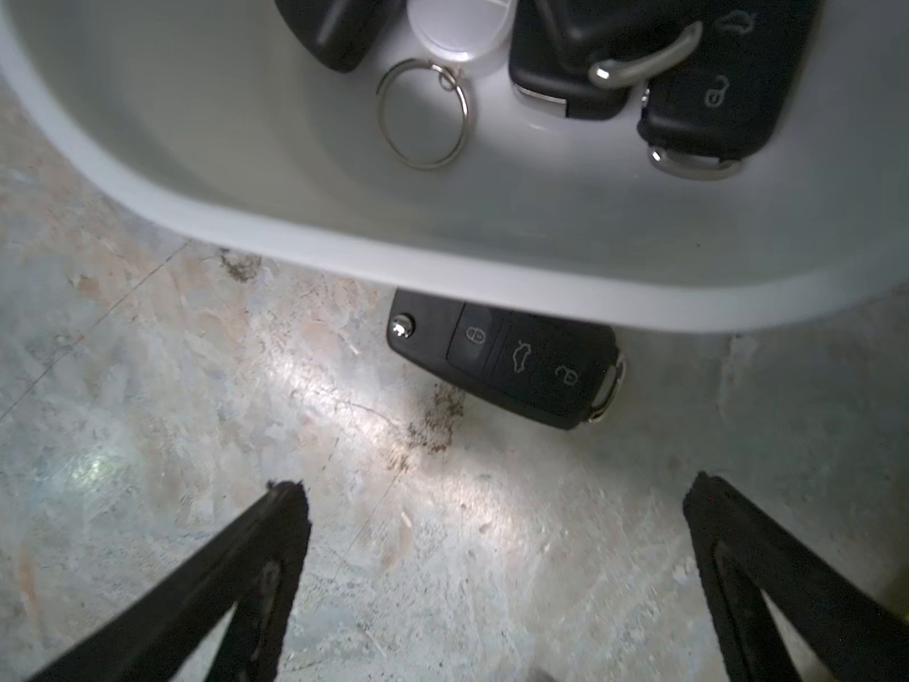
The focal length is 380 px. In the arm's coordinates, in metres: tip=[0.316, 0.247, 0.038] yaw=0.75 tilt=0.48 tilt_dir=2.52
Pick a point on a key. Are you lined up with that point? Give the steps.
Key: at (507, 366)
Spot straight below the gripper: (499, 499)
Gap right in the picture: about 0.003 m
Gap up in the picture: about 0.043 m
Picture right, in the arm's axes = (cos(yaw), sin(yaw)) = (cos(0.75), sin(0.75)) = (0.732, 0.682)
Picture up, in the arm's axes = (-sin(yaw), cos(yaw)) = (-0.682, 0.732)
Move = gap right * picture right + gap up * picture up = 0.003 * (0.732, 0.682) + 0.043 * (-0.682, 0.732) = (-0.027, 0.034) m
New position = tip + move = (0.316, 0.247) + (-0.027, 0.034) = (0.289, 0.281) m
Distance to move = sqrt((-0.027)^2 + 0.034^2) = 0.043 m
Lined up (within 0.02 m)? 0.043 >= 0.02, so no
